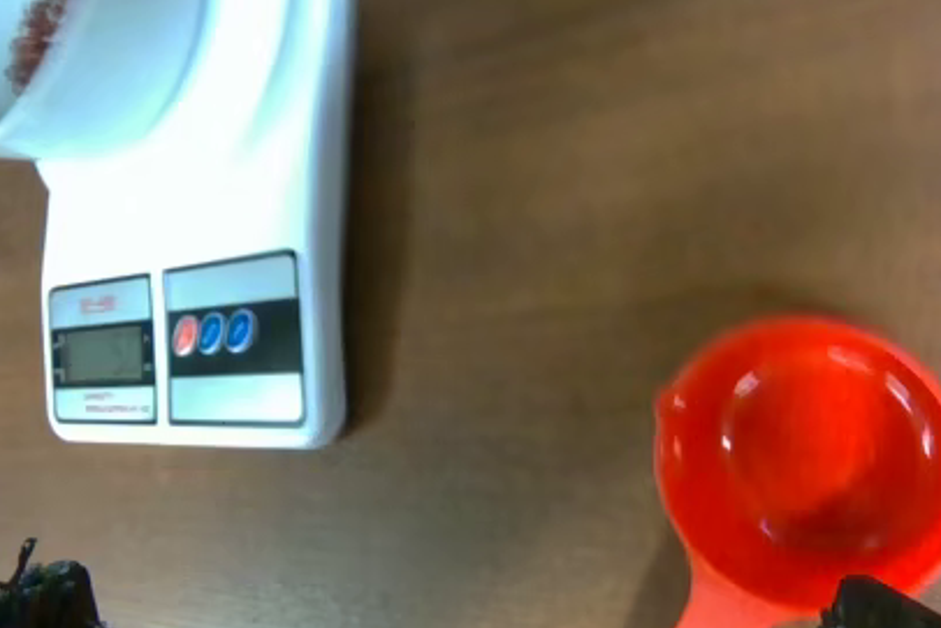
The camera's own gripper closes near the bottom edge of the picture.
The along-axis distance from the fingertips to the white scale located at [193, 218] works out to 18.3 cm.
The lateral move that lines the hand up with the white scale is 9.7 cm left.
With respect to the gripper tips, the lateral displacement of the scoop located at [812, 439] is 7.4 cm right.
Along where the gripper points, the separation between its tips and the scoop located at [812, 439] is 6.8 cm.
